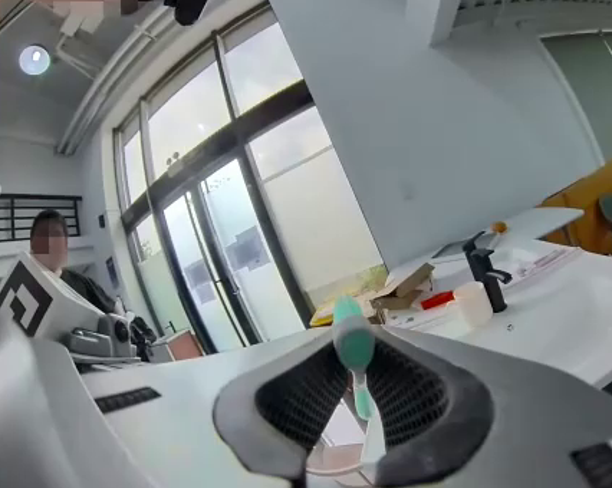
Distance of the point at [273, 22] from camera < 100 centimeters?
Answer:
no
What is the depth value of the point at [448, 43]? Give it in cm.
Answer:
around 116.4 centimeters
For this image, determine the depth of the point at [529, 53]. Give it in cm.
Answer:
around 86.1 centimeters
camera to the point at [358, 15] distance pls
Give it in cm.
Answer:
around 141.6 centimeters
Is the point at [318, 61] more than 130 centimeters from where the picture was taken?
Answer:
yes
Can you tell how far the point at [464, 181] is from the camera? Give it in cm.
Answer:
around 131.8 centimeters
